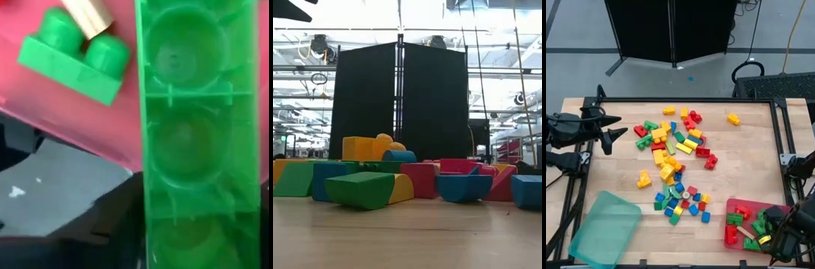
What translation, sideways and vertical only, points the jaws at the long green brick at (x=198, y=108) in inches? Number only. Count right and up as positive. [0.0, 1.3]
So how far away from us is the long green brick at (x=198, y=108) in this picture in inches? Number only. 3.5
